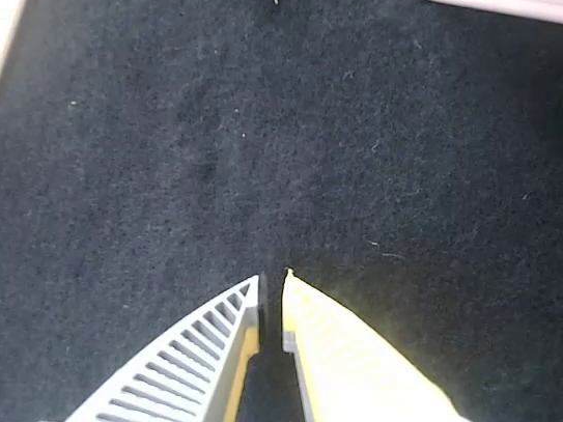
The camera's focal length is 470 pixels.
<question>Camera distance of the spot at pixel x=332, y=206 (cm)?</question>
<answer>13.8 cm</answer>
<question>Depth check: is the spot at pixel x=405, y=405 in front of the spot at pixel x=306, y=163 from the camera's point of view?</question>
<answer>yes</answer>
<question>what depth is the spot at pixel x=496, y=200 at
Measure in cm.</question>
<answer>13.0 cm</answer>
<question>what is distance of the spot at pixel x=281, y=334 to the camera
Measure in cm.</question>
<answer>12.7 cm</answer>
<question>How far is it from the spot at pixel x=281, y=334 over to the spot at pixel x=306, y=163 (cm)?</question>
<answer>5.0 cm</answer>
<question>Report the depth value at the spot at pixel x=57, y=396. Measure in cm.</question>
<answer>13.1 cm</answer>
